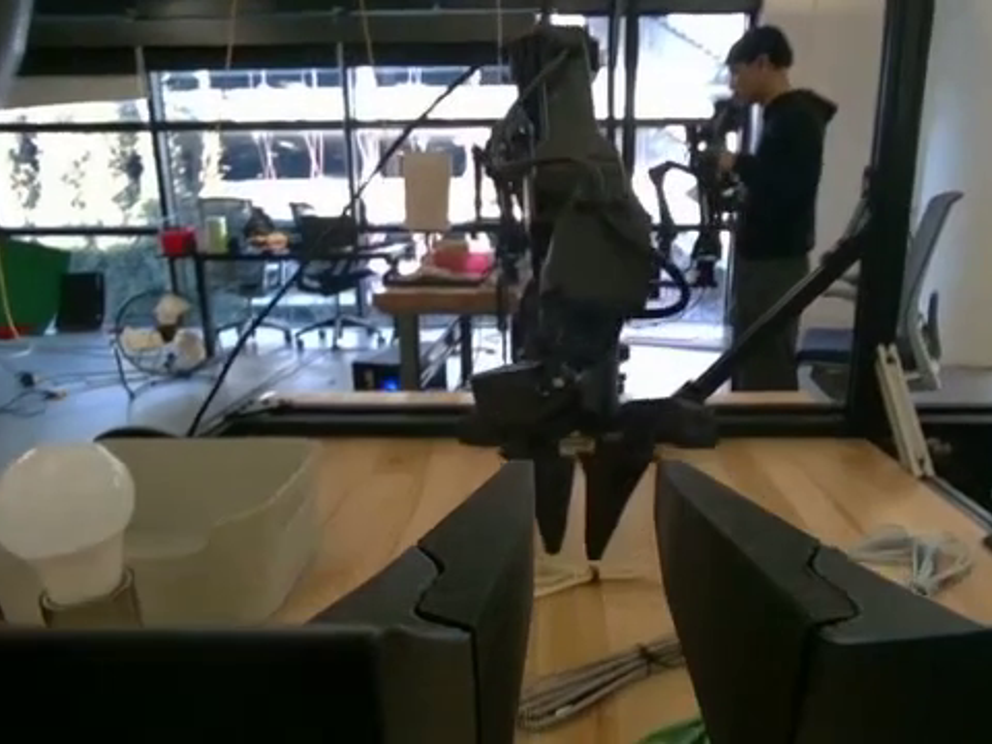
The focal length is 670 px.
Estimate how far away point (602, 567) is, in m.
0.488
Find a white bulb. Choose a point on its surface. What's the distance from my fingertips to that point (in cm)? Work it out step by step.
Where the fingertips would meet: at (600, 495), depth: about 11.0 cm
White bulb: at (63, 492), depth: about 29.7 cm
Forward = object depth - fingertip depth = 29.7 - 11.0 = 18.7 cm
Right of the fingertips: about -22.3 cm
Down from the fingertips: about 3.2 cm
Straight-line distance = sqrt(forward^2 + right^2 + down^2) = sqrt(18.7^2 + (-22.3)^2 + 3.2^2) = 29.3 cm
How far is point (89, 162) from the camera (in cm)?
370.5
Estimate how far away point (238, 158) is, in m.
3.703
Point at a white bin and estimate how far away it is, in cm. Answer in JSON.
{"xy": [224, 525], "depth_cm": 39.9}
